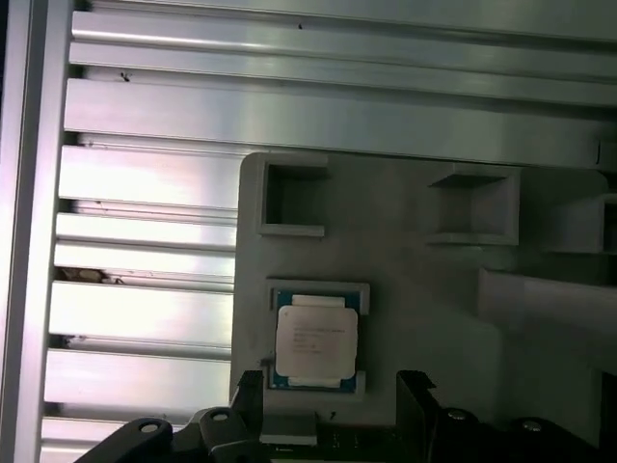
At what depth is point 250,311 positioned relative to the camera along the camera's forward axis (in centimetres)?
21.5

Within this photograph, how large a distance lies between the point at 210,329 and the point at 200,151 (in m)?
0.104

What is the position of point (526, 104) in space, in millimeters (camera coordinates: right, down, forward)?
(133, -80, 228)

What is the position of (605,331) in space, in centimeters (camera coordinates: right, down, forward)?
(10.1, 3.2, 12.8)

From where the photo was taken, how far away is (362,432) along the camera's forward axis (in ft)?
0.705

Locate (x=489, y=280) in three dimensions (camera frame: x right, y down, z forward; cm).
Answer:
(10.2, 2.4, 21.3)

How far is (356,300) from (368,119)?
10.6cm

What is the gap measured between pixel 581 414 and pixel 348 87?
23.6cm

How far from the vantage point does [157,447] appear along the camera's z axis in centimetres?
9.5

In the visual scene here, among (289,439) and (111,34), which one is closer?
(289,439)

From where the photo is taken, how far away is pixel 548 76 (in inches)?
9.02

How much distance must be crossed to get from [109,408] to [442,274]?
210mm

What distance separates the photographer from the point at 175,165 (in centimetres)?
22.2

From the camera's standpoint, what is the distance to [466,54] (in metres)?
0.227

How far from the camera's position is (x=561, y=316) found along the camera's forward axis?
0.498 ft

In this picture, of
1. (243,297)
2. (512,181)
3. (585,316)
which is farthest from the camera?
(243,297)

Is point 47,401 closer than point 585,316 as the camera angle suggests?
No

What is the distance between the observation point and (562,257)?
22.1 centimetres

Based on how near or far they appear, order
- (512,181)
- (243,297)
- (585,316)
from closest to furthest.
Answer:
(585,316), (512,181), (243,297)

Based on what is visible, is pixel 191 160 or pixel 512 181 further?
pixel 191 160

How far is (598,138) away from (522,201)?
64 mm

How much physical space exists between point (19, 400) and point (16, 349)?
30 millimetres

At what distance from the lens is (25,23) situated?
0.220 metres
